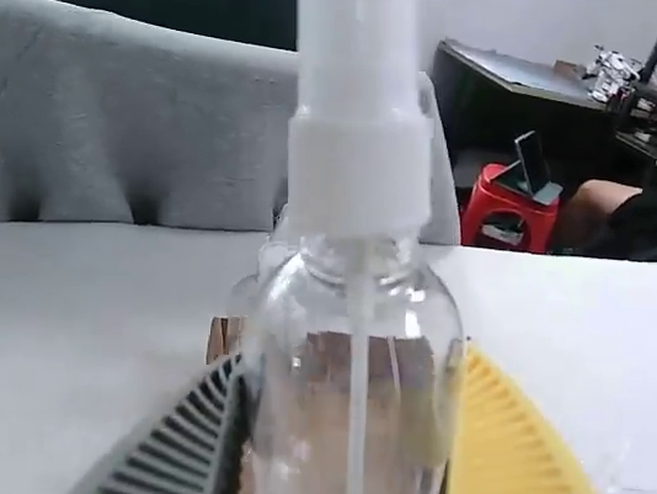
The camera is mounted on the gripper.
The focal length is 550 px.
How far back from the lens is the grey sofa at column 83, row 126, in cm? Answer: 44.0 cm.
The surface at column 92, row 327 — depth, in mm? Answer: 405 mm.
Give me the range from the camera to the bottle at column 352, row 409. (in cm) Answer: 9.6 cm.
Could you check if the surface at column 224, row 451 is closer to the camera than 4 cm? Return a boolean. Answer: False
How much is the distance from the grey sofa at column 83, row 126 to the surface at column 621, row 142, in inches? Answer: 73.4 in.
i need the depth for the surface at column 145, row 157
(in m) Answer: 0.473 m.
